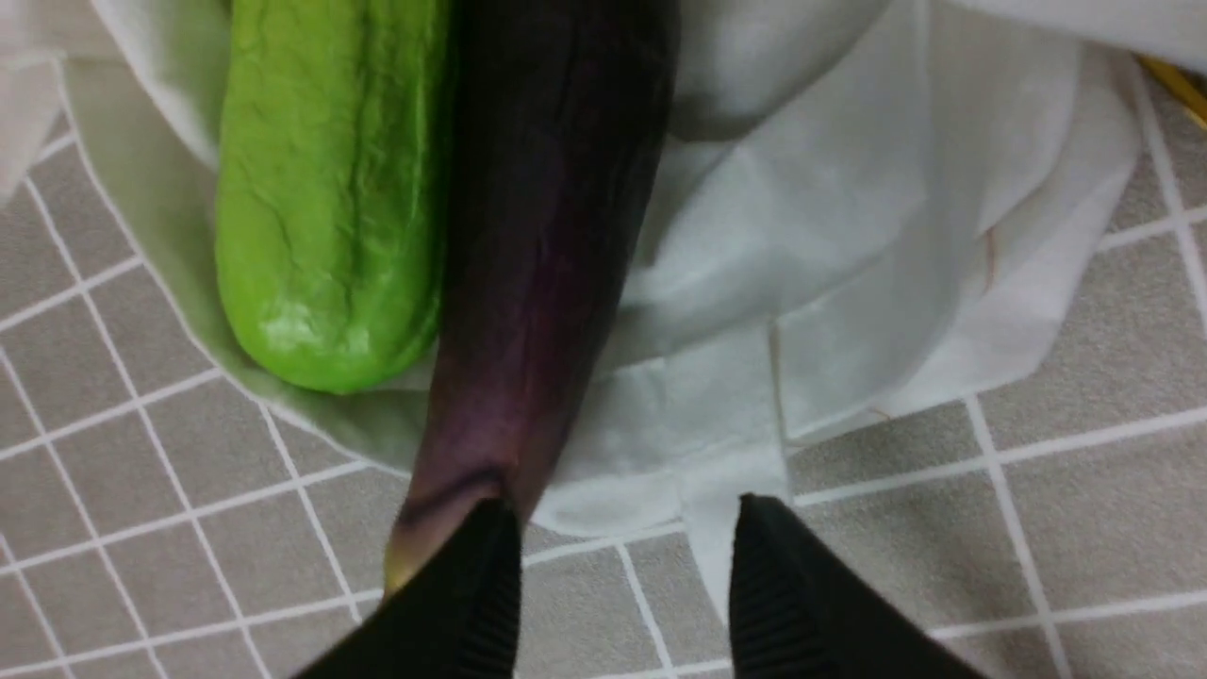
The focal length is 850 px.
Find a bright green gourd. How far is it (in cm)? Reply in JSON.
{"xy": [329, 189], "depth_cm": 15.0}
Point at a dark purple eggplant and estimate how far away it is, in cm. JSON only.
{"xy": [556, 235], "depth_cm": 15.2}
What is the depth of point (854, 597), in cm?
8.7
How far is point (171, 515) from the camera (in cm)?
26.6
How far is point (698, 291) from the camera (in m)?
0.176
